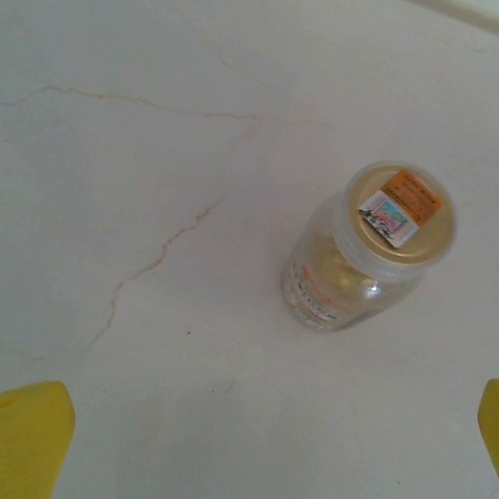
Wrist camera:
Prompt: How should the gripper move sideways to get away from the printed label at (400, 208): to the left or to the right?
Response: Left

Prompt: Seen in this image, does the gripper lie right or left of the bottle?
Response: Left

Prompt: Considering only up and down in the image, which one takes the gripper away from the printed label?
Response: Down

